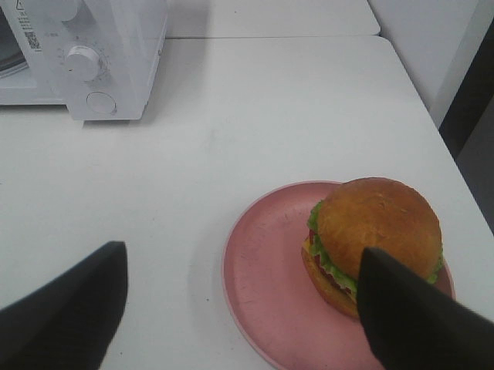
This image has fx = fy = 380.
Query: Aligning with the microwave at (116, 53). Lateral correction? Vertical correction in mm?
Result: Before approaching the microwave at (116, 53), the arm must first move 148 mm to the left and 45 mm up.
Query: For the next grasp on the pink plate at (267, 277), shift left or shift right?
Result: Horizontally, the pink plate at (267, 277) is offset from the gripper to the right.
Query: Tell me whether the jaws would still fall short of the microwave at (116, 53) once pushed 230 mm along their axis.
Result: Yes.
